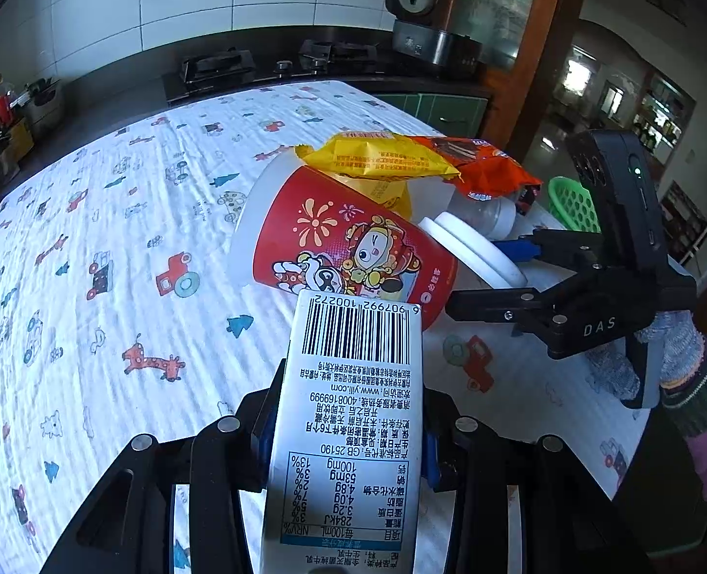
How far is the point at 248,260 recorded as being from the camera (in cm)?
15.3

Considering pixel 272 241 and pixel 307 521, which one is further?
pixel 272 241

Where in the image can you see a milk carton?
[351,415]

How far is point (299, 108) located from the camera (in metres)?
0.42

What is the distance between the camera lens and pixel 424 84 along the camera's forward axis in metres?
0.76

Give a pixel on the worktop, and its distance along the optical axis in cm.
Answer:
(102, 220), 22.6 cm

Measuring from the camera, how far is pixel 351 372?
0.09 metres

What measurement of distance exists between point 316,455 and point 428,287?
0.11m

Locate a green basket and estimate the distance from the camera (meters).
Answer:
[572, 203], 0.498 meters

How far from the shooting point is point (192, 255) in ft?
0.70

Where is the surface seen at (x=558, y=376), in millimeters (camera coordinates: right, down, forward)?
(159, 69, 186)

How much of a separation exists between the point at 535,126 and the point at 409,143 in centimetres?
134.7

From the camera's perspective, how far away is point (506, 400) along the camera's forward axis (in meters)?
0.17

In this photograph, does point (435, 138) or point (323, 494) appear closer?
point (323, 494)

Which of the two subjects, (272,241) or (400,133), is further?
(400,133)

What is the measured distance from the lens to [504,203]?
0.23 meters

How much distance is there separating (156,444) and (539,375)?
0.23m

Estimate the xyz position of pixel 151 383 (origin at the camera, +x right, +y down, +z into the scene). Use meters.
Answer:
(-0.125, 0.060, 0.148)

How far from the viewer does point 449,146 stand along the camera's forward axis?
23.4cm

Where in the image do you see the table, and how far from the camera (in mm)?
[102, 249], 204 mm

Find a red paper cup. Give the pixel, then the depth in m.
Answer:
(346,249), 0.148 m

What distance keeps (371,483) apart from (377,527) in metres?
0.01
